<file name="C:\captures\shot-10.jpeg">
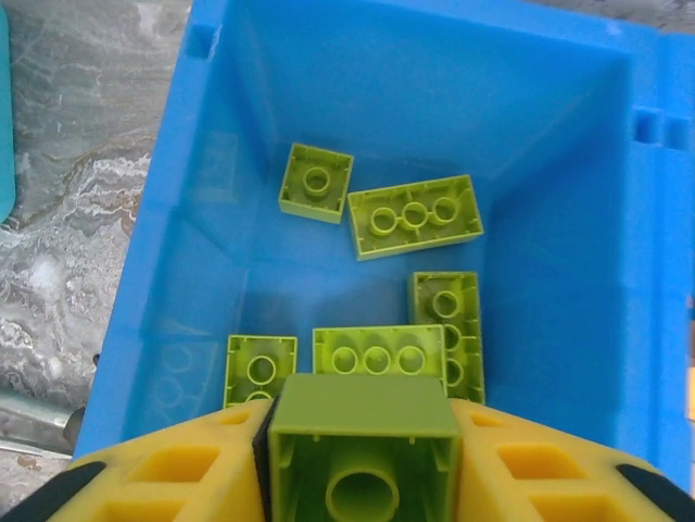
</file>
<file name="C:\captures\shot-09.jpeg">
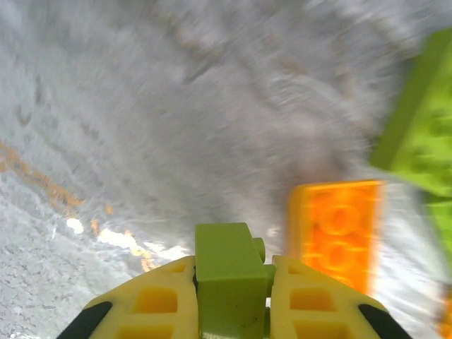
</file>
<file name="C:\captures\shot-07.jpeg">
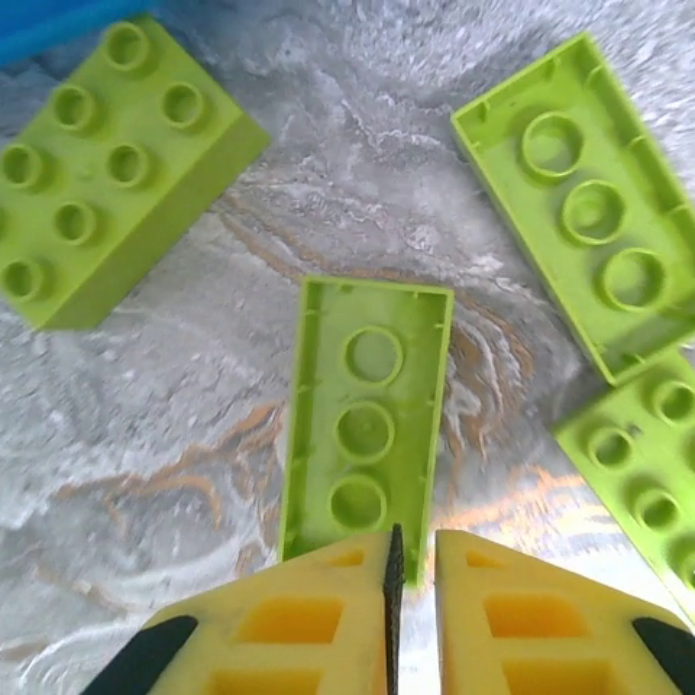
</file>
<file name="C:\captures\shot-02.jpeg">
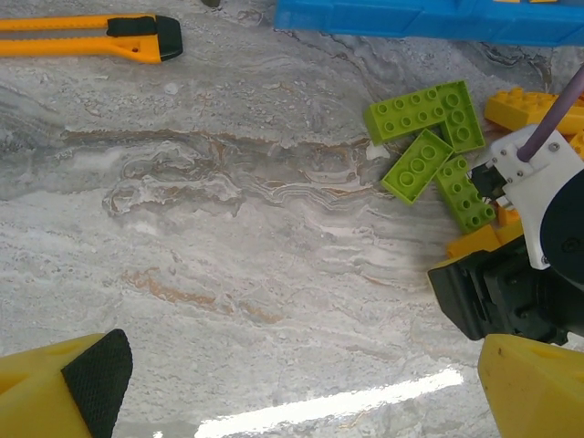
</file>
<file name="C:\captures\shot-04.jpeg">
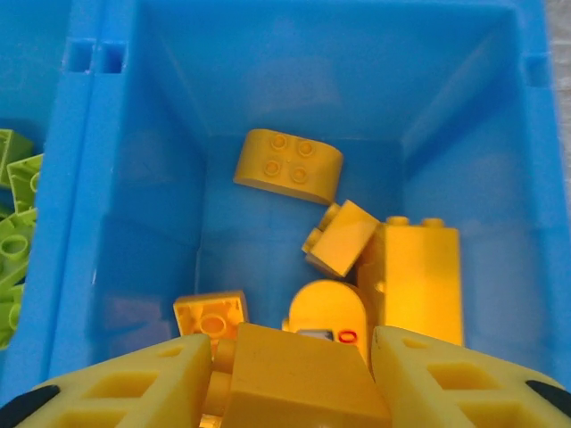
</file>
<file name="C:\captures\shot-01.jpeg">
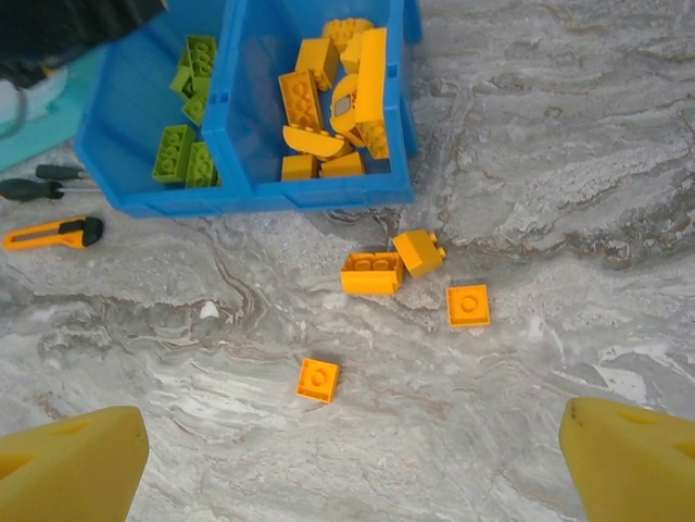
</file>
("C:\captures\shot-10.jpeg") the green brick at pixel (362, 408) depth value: 3 inches
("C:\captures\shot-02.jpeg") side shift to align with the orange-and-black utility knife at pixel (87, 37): 6 inches left
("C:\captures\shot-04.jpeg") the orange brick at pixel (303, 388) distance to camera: 3 inches
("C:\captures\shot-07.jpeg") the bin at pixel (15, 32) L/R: Left
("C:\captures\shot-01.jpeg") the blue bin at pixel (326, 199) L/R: Left
